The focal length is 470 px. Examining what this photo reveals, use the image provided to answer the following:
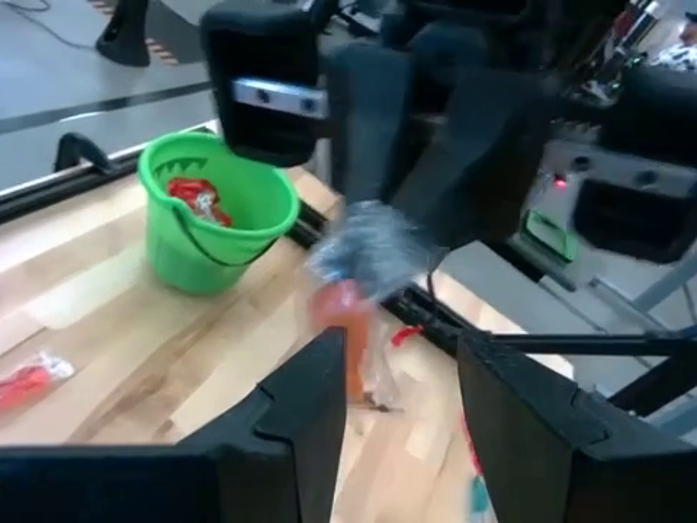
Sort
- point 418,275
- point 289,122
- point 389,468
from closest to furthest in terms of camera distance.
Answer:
point 418,275 → point 289,122 → point 389,468

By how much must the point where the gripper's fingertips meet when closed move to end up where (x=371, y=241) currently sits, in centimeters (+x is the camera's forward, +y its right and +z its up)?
(0.7, -0.8, 2.5)

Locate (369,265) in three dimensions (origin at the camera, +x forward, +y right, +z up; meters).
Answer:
(0.114, 0.005, -0.001)

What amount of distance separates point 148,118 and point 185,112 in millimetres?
221

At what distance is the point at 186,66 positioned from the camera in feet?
9.01

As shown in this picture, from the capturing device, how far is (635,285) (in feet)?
11.07

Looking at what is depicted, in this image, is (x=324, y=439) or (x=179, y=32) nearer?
(x=324, y=439)

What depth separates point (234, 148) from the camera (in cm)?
21.1

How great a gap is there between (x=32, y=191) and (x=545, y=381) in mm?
602

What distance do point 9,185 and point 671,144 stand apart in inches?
76.07

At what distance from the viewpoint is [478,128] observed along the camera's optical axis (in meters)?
0.14

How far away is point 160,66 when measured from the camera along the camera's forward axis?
2.61 metres

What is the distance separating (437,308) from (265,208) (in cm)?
30.5

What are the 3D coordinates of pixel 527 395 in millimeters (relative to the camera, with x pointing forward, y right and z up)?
(71, 28, -21)

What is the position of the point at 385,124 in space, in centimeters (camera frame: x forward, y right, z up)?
(14.3, 1.1, 4.2)

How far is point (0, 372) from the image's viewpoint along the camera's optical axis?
39.9cm

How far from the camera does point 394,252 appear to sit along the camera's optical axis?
117 mm

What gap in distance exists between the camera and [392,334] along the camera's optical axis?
65.4cm

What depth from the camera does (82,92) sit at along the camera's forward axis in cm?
213.6

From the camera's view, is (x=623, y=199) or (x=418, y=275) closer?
(x=418, y=275)

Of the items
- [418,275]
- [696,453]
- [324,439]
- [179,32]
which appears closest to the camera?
[696,453]

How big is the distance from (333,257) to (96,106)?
2392 millimetres

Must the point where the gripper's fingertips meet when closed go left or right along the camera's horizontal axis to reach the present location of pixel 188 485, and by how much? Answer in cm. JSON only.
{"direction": "left", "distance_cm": 2.5}

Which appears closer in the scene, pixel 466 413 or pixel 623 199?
pixel 466 413

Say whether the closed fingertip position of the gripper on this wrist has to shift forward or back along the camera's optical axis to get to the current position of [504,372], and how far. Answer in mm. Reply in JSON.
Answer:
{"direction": "back", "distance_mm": 29}

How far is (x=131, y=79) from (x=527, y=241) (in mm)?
2246

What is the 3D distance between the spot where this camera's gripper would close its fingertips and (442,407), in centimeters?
53.0
